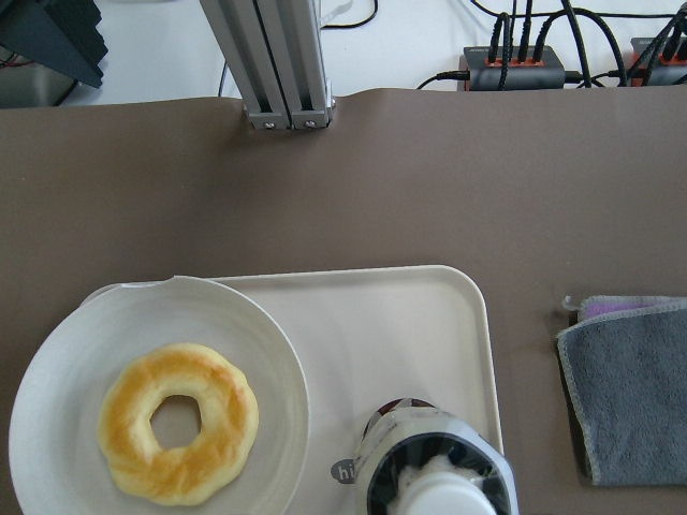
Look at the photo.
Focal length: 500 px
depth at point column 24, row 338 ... 15.0 inches
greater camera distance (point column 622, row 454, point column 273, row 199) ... Point column 273, row 199
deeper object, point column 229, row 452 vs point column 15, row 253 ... Point column 15, row 253
